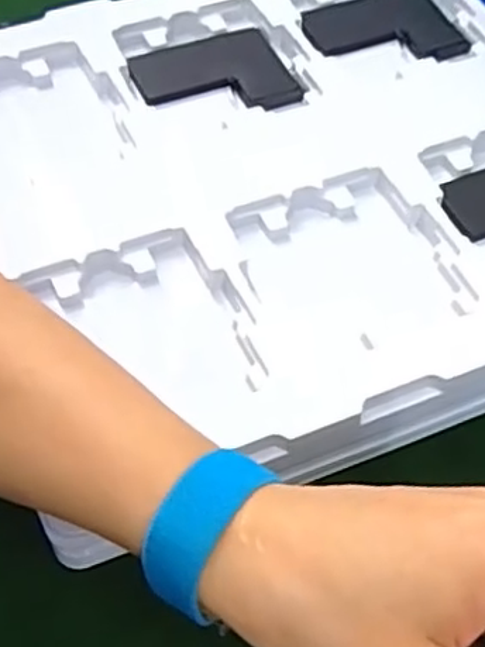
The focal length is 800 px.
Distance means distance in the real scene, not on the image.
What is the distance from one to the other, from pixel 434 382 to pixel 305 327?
0.057m

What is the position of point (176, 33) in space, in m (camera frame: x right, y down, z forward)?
(-0.037, -0.151, 0.462)

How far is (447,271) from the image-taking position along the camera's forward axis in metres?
0.372

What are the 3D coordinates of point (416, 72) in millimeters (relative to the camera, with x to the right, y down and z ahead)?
(88, -125, 451)

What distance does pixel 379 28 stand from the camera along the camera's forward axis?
48.1 cm

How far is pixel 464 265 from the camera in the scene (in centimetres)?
37.3

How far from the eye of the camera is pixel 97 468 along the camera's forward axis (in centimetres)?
23.0

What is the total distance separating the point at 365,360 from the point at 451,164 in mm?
132

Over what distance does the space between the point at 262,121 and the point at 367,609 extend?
11.21 inches

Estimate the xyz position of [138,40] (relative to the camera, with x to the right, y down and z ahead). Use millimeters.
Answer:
(-56, -146, 455)

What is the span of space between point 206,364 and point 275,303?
42 millimetres

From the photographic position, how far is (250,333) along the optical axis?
1.118 feet

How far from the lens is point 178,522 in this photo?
218 millimetres

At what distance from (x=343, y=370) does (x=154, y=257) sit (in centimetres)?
10.0

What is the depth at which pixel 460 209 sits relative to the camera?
1.301 ft

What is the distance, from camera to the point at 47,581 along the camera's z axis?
29.9cm

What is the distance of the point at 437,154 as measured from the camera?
1.368 ft
